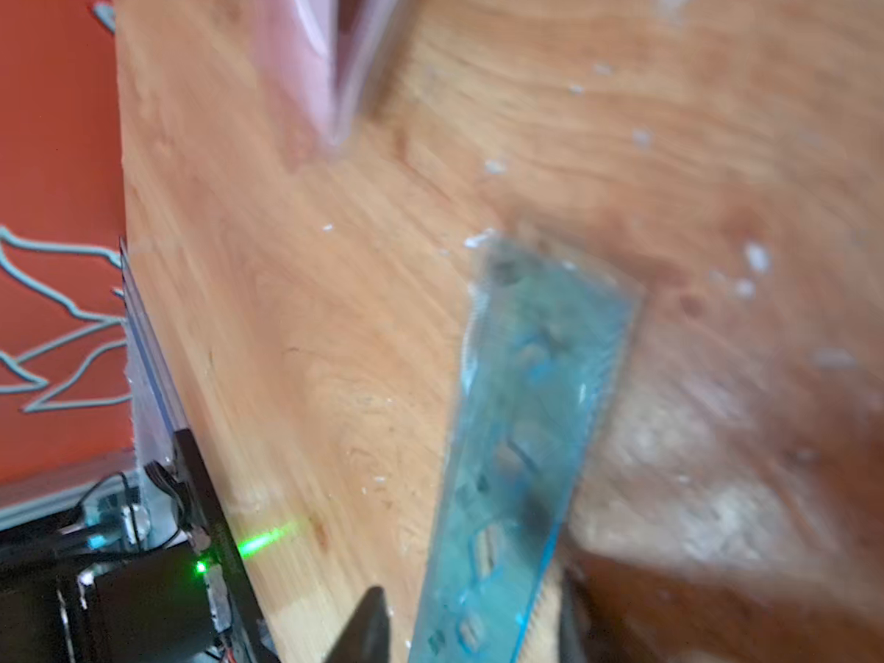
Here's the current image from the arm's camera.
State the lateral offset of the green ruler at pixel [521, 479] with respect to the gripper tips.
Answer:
9 millimetres to the right
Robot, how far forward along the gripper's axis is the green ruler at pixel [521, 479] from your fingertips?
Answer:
~17 millimetres
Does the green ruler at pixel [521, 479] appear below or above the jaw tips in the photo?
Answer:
above
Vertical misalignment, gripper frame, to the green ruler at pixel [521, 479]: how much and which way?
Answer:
16 millimetres up
